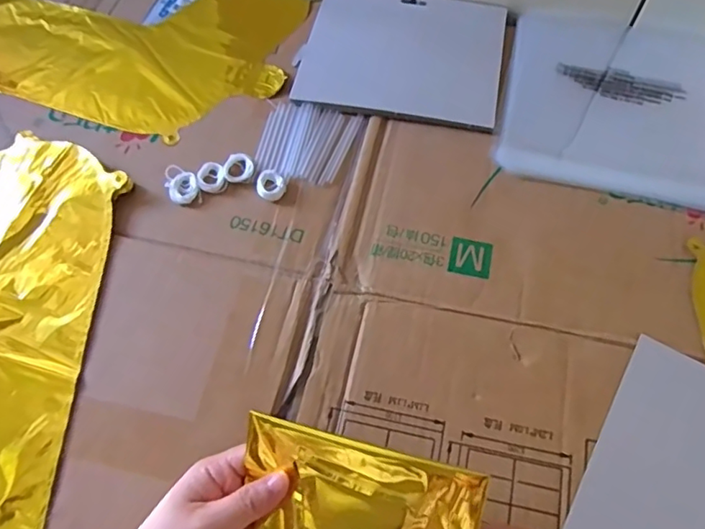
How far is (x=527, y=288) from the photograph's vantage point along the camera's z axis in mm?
446

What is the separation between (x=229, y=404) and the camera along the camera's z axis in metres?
0.418

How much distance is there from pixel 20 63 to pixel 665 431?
691 millimetres

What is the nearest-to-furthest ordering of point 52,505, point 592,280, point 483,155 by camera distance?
point 52,505 < point 592,280 < point 483,155

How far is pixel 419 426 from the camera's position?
0.407 meters

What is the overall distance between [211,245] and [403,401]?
20.3cm

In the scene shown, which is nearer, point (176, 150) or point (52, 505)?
point (52, 505)

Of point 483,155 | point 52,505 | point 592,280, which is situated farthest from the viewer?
point 483,155

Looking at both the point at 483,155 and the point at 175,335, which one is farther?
the point at 483,155

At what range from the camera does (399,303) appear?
0.447 m

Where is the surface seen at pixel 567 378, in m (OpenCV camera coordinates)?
(0.160, 0.085, 0.416)

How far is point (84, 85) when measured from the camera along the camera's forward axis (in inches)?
22.18

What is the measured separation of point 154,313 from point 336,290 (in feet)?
0.476

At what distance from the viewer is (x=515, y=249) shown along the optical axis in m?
0.462

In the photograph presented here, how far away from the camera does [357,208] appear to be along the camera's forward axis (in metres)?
0.487

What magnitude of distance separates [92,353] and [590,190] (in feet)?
1.416

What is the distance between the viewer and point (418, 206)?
0.485 meters

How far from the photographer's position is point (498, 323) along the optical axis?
1.422ft

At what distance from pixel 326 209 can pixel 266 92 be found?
149mm

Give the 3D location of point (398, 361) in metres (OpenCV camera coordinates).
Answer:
(0.035, 0.073, 0.426)

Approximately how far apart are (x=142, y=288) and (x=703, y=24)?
0.628 m

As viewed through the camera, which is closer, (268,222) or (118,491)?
(118,491)

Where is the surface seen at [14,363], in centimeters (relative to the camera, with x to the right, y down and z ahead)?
(-25.3, 7.4, 43.0)
